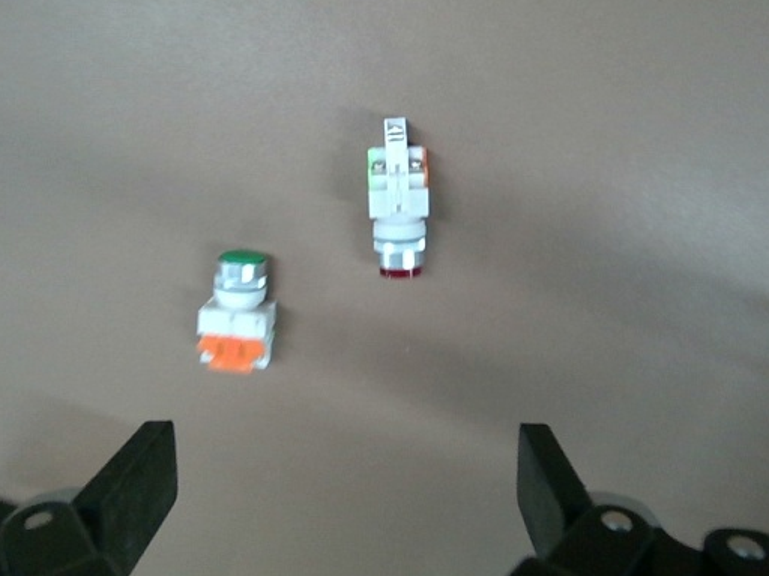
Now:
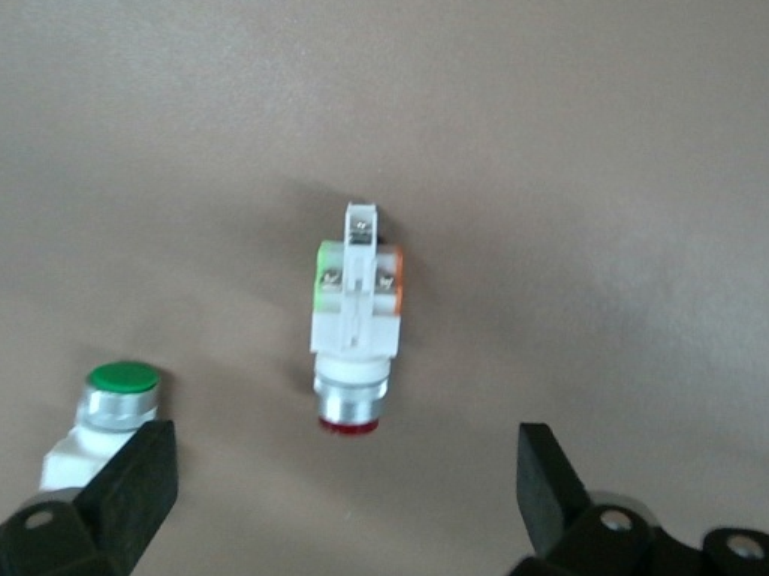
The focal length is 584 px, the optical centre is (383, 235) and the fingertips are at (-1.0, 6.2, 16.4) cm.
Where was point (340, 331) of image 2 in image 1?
[388, 201]
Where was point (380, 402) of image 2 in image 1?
[422, 254]
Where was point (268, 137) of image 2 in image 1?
[322, 78]
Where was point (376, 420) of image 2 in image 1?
[420, 267]
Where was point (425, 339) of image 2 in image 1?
[451, 213]
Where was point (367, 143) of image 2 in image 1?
[394, 76]
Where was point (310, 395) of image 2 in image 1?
[373, 259]
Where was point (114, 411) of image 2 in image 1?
[240, 277]
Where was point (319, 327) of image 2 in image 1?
[373, 201]
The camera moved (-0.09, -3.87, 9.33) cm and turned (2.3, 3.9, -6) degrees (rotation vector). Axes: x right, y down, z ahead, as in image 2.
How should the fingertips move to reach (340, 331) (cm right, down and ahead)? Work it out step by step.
In image 1: (388, 201)
Lens distortion: small
Corrected for the turn = (388, 201) rotated by (-2.3, -3.9, 6) degrees = (351, 223)
Shift in y = 223 − 331 = -108 px
Pixels from centre = 223 − 235 = -12 px
Depth = (focal length × move down − pixels from centre × move ahead) / shift = (584 × (-3.87) − (-12) × 9.33) / (-108) = (-2260.08 − (-111.96)) / (-108) = -2148.12 / (-108) = 19.9 cm
Right of the camera = (x − centre x) × depth / focal length = (340 − 383) × 19.9 / 584 = -1.5 cm
Down from the camera = (y − centre y) × depth / focal length = (331 − 235) × 19.9 / 584 = 3.3 cm
From the fingertips = (right, down, depth) − fingertips = (-1.5, 3.3, 19.9) − (-1.0, 6.2, 16.4) = (-0.5, -2.9, 3.5) cm
If I closed now, would that point be between the fingertips? no
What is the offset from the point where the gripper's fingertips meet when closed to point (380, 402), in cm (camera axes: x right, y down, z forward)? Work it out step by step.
In image 1: (422, 254)
Lens distortion: small
Corrected for the turn = (422, 254) rotated by (-2.3, -3.9, 6) degrees = (379, 279)
Shift in y = 279 − 402 = -123 px
Pixels from centre = 279 − 235 = 44 px
Depth = (focal length × move down − pixels from centre × move ahead) / shift = (584 × (-3.87) − 44 × 9.33) / (-123) = (-2260.08 − 410.52) / (-123) = -2670.6 / (-123) = 21.7 cm
Right of the camera = (x − centre x) × depth / focal length = (380 − 383) × 21.7 / 584 = -0.1 cm
Down from the camera = (y − centre y) × depth / focal length = (402 − 235) × 21.7 / 584 = 6.2 cm
From the fingertips = (right, down, depth) − fingertips = (-0.1, 6.2, 21.7) − (-1.0, 6.2, 16.4) = (0.9, 0.0, 5.3) cm
If I closed now, would that point be between the fingertips? no
